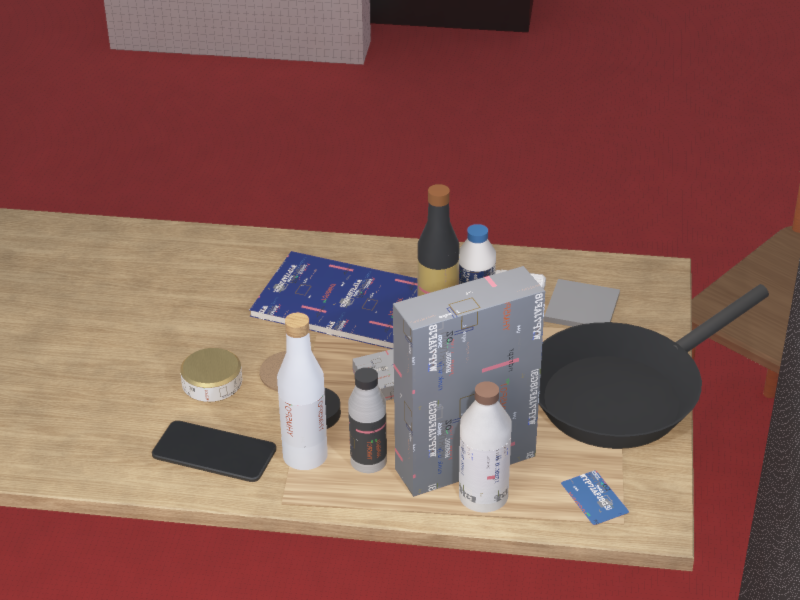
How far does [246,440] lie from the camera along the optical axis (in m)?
2.160

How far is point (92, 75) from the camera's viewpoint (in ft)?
15.708

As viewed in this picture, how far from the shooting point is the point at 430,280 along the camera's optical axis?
7.515 feet

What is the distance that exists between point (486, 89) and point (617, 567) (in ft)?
6.200

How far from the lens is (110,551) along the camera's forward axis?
10.719 feet

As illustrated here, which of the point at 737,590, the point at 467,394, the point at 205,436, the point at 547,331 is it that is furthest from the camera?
the point at 737,590

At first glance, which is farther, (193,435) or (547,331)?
(547,331)

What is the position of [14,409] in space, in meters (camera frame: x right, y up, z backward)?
(-0.536, -0.152, -2.226)

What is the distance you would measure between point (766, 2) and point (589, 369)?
316.2cm

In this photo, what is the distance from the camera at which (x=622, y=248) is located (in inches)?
160.44

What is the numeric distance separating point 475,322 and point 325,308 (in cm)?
47.4

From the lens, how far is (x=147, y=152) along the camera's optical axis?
445.0 centimetres

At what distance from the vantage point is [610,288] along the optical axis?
2.410m

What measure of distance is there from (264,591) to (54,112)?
1968 mm

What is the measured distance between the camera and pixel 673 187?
429.1 cm

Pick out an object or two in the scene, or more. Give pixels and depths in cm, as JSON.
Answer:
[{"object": "bottle", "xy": [301, 399], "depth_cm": 204.5}, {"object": "pan", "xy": [625, 378], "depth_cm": 225.6}]

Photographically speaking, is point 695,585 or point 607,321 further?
point 695,585

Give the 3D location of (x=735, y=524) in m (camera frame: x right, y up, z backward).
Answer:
(0.694, -0.465, -3.311)
